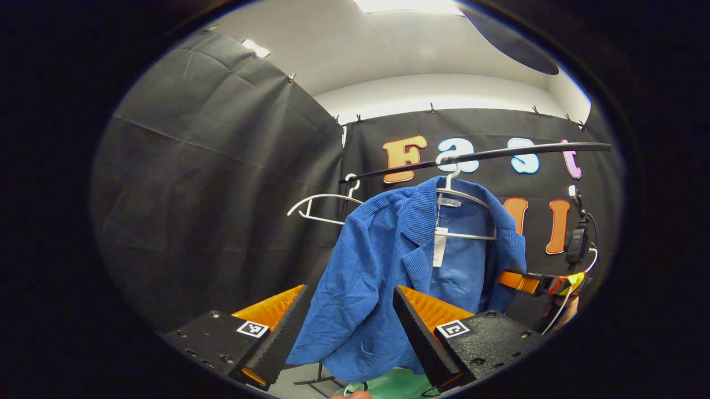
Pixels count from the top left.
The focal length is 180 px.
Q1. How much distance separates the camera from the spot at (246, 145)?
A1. Roughly 55.2 cm from the viewpoint.

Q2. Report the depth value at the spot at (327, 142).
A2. Close to 104.8 cm.

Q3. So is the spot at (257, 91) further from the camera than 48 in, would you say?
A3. No.

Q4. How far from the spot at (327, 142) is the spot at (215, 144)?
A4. Straight line: 71.7 cm.

